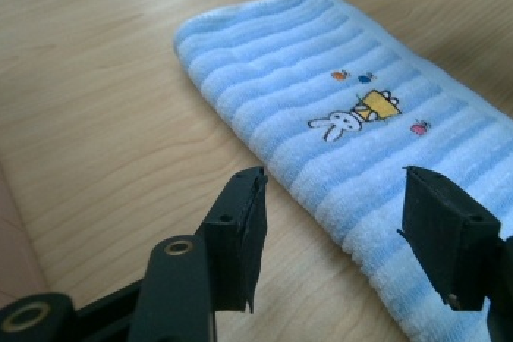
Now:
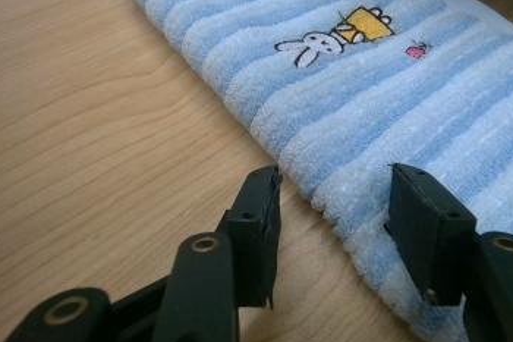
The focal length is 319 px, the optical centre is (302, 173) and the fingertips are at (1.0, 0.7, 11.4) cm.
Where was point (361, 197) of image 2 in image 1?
[380, 242]
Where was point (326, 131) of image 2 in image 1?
[351, 189]
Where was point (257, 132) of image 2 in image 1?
[296, 192]
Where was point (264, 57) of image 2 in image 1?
[300, 133]
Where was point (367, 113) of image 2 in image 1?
[383, 179]
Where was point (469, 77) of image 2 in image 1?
[461, 153]
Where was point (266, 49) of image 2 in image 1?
[301, 126]
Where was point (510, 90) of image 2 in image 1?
[494, 163]
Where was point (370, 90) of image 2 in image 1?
[384, 161]
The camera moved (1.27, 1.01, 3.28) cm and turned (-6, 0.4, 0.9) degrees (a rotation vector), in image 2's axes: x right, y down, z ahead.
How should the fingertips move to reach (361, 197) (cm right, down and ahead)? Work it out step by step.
In image 1: (380, 242)
Lens distortion: small
Corrected for the turn = (380, 242) rotated by (6, -0.4, -0.9) degrees = (377, 206)
Parallax in x = 377 - 361 = 16 px
Pixels from centre = 377 - 302 = 75 px
Depth = (focal length * move right - pixels from centre * move ahead) / parallax = (319 * 1.27 - 75 * 3.28) / 16 = (405.13 - 246) / 16 = 159.13 / 16 = 9.9 cm
Right of the camera = (x - centre x) * depth / focal length = (361 - 302) * 9.9 / 319 = 1.8 cm
Down from the camera = (y - centre y) * depth / focal length = (197 - 173) * 9.9 / 319 = 0.7 cm
From the fingertips = (right, down, depth) - fingertips = (1.8, 0.7, 9.9) - (1.0, 0.7, 11.4) = (0.8, 0.0, -1.5) cm
Between the fingers? yes
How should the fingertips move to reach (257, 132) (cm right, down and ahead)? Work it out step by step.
In image 1: (296, 192)
Lens distortion: small
Corrected for the turn = (296, 192) rotated by (6, -0.4, -0.9) degrees = (294, 159)
Parallax in x = 294 - 257 = 37 px
Pixels from centre = 294 - 302 = -8 px
Depth = (focal length * move right - pixels from centre * move ahead) / parallax = (319 * 1.27 - (-8) * 3.28) / 37 = (405.13 - (-26.24)) / 37 = 431.37 / 37 = 11.7 cm
Right of the camera = (x - centre x) * depth / focal length = (257 - 302) * 11.7 / 319 = -1.7 cm
Down from the camera = (y - centre y) * depth / focal length = (132 - 173) * 11.7 / 319 = -1.5 cm
From the fingertips = (right, down, depth) - fingertips = (-1.7, -1.5, 11.7) - (1.0, 0.7, 11.4) = (-2.7, -2.2, 0.3) cm
Between the fingers? no
